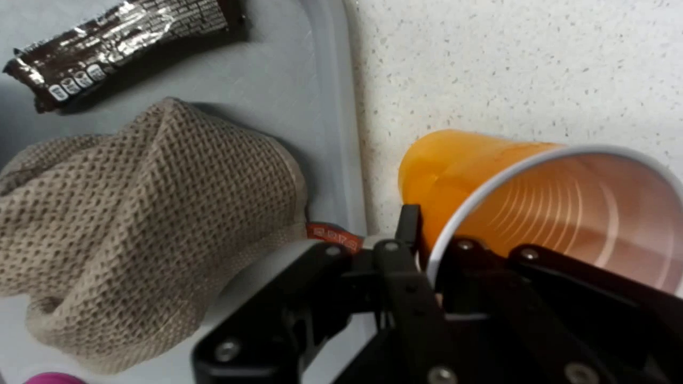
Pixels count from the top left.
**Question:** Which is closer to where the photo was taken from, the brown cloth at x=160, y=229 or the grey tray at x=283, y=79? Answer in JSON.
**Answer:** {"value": "brown cloth"}

